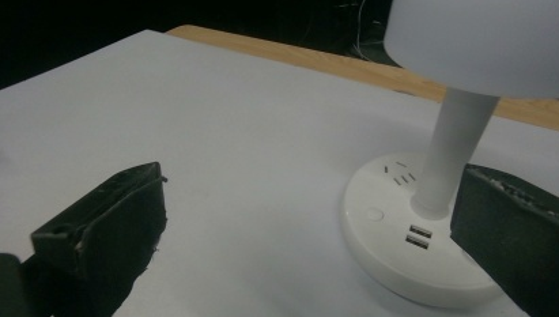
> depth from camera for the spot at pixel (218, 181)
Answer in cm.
about 28.2 centimeters
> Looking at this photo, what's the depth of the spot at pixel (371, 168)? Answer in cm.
about 23.6 centimeters
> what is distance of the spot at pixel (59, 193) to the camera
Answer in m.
about 0.291 meters
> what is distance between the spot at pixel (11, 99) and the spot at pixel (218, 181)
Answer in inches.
about 16.2 inches
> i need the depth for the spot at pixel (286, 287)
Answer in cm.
about 20.3 centimeters
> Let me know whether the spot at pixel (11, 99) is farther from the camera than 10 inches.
yes
